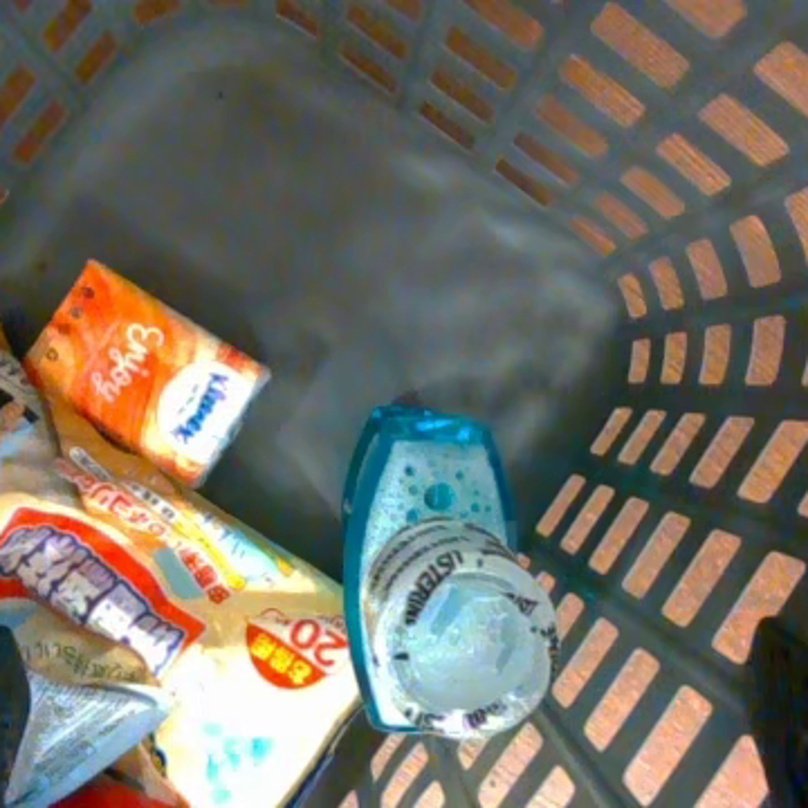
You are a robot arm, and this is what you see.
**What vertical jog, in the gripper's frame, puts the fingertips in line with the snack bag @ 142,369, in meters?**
Down 0.030 metres.

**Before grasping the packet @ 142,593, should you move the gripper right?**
No.

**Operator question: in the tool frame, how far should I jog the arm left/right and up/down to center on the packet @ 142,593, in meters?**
Left 0.083 metres, then down 0.093 metres.

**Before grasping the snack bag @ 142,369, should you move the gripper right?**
No.

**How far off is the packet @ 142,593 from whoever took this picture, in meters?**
Approx. 0.246 metres.

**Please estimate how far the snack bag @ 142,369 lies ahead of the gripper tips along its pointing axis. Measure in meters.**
Approx. 0.166 metres.

